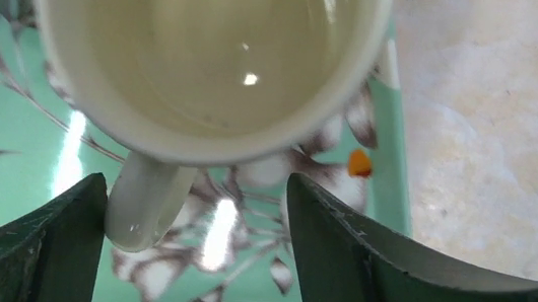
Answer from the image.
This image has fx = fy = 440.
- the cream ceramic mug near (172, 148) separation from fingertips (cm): 4.2
